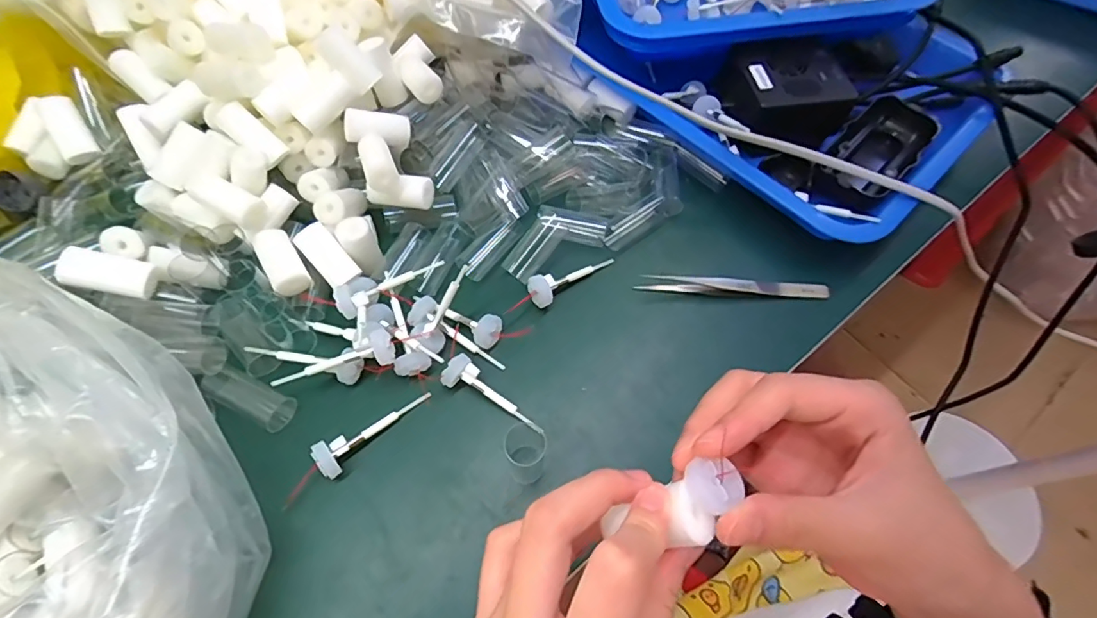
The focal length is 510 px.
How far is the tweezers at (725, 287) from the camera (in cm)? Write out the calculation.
Edges: (642, 276), (828, 288)
True size parallel to the image plane ~ 12.7 cm
Size in the image = sqrt((828 - 642)**2 + (288 - 276)**2) = 186 px
Distance = focal length * true size / size in the image = 510 * 12.7 / 186 = 34.8 cm
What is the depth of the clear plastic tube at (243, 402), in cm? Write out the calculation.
Edges: (204, 376), (290, 421)
True size parallel to the image plane ~ 5.6 cm
Size in the image = sqrt((290 - 204)**2 + (421 - 376)**2) = 97 px
Distance = focal length * true size / size in the image = 510 * 5.6 / 97 = 29.4 cm
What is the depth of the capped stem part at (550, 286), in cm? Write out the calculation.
Edges: (537, 308), (610, 258)
True size parallel to the image plane ~ 5.9 cm
Size in the image = sqrt((610 - 537)**2 + (308 - 258)**2) = 88 px
Distance = focal length * true size / size in the image = 510 * 5.9 / 88 = 34.2 cm
